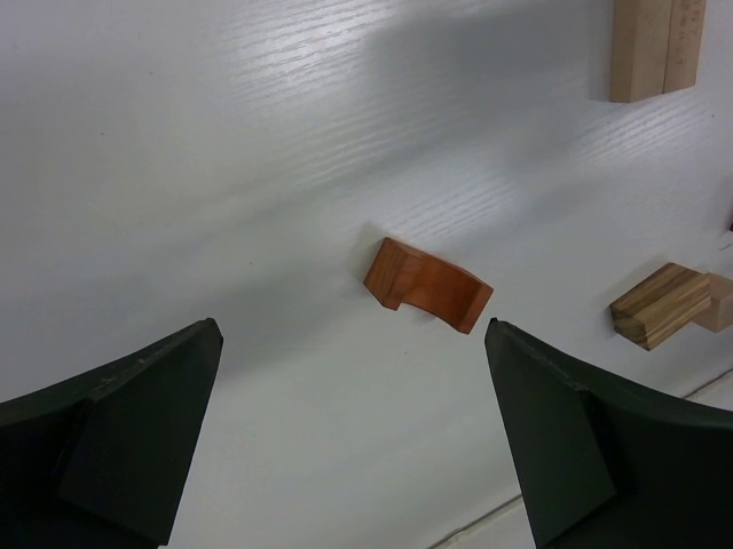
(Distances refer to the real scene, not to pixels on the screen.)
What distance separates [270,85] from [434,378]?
0.196 m

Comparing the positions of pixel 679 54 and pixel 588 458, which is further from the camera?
pixel 679 54

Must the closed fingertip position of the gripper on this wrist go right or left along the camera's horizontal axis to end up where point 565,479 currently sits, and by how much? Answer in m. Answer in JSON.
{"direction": "right", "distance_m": 0.047}

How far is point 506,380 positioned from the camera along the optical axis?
130mm

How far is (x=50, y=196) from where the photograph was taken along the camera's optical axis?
17.9 centimetres

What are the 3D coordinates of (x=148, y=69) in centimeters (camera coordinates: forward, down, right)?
(17.5, -8.1, -8.8)

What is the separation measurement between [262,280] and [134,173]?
7.4 centimetres

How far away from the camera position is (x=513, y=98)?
0.237 meters

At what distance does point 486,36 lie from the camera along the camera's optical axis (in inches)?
8.62

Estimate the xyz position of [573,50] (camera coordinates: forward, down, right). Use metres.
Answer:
(0.239, -0.121, 0.109)

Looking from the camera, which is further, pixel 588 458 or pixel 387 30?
pixel 387 30

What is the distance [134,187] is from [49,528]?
14.7 cm

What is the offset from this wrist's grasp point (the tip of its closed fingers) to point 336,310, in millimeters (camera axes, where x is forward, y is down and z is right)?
(96, 1, -12)

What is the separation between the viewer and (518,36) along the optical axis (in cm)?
22.5

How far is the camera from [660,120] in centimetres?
27.7

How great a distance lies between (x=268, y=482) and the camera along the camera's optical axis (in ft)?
0.895

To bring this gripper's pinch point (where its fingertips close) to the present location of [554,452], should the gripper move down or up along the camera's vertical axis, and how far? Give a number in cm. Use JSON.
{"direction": "down", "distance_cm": 2.0}

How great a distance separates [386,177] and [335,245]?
0.142 feet

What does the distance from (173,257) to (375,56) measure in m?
0.130

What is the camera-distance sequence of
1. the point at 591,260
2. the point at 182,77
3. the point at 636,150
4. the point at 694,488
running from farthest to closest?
the point at 591,260 > the point at 636,150 > the point at 182,77 > the point at 694,488

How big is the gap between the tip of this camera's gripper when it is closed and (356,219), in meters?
0.094

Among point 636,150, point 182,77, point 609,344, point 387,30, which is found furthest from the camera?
point 609,344

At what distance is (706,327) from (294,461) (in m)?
0.319

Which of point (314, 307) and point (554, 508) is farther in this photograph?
point (314, 307)

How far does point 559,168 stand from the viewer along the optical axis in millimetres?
263

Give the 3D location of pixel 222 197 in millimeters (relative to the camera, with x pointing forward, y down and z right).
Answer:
(203, -35, -67)

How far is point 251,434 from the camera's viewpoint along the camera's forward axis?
0.255 metres
